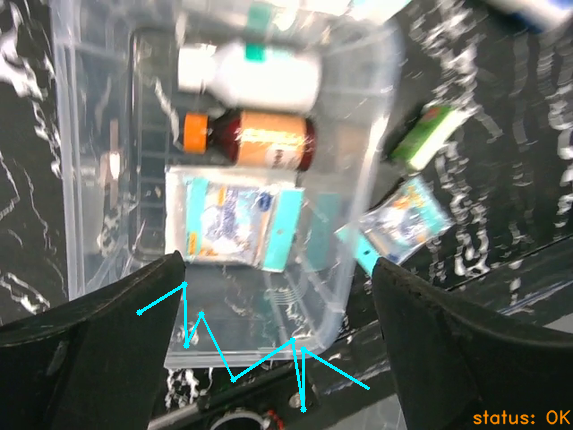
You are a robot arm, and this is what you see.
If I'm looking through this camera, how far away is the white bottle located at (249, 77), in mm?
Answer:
244 mm.
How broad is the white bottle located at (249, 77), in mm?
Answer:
44 mm.
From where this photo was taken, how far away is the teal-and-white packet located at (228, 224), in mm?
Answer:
285 mm.
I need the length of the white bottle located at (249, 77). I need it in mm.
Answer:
101 mm.
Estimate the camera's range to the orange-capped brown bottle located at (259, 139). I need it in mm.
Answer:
259 mm.
